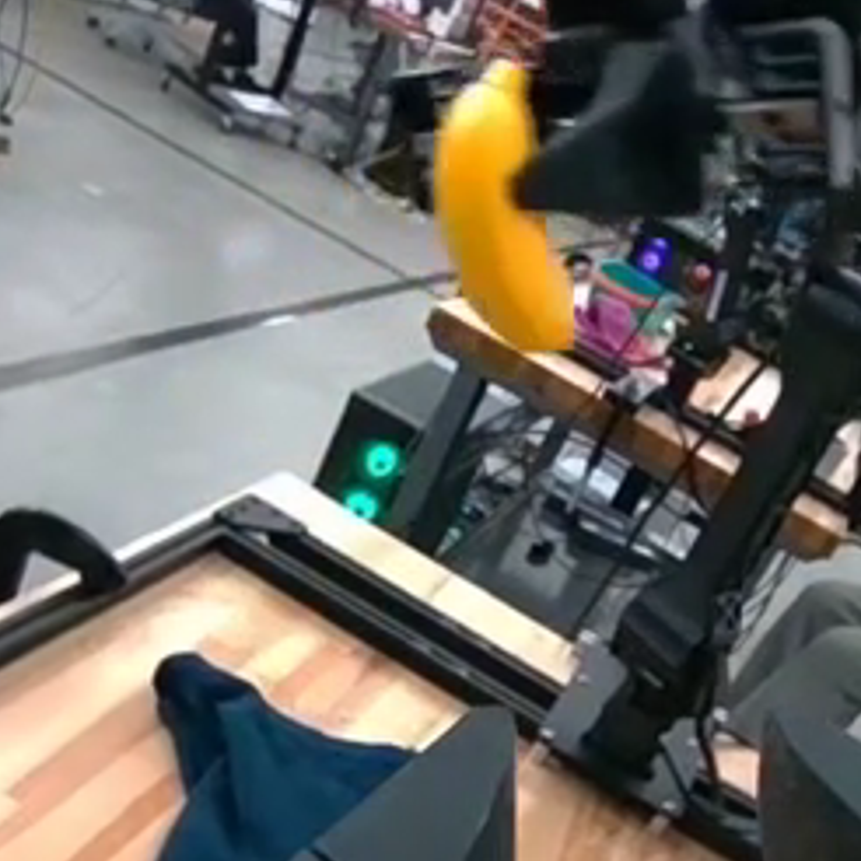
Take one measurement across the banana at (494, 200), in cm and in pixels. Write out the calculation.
Actual span ≈ 8.8 cm
Opposite edges: (471, 85), (525, 352)
Span in pixels = sqrt((525 - 471)^2 + (352 - 85)^2) = 272 px
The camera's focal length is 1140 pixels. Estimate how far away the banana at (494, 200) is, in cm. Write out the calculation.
Distance from the camera = focal length * actual span / span in pixels = 1140 * 8.8 / 272 = 36.9 cm
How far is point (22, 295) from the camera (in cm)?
327.0
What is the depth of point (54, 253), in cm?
363.4
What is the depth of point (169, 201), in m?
4.666
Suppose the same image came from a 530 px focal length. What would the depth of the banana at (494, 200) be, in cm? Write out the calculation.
Distance from the camera = focal length * actual span / span in pixels = 530 * 8.8 / 272 = 17.1 cm
